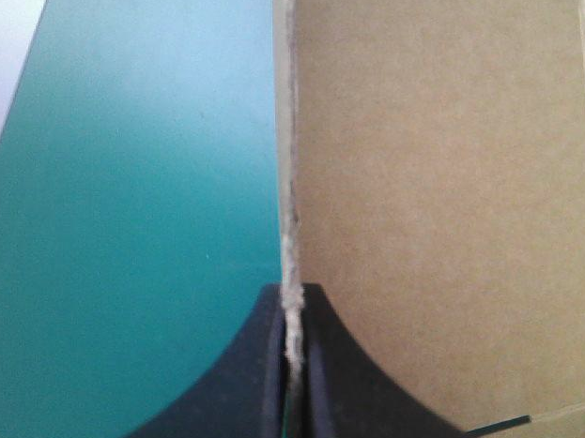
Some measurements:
pixel (306,323) distance from viewpoint: 96 millimeters.
pixel (337,384) distance to camera: 75 millimeters.
Euclidean pixel (337,384)–pixel (247,375): 15 millimeters.
pixel (238,405) z-depth: 68 millimeters.
pixel (247,375) camera depth: 77 millimeters.
pixel (390,411) camera depth: 67 millimeters.
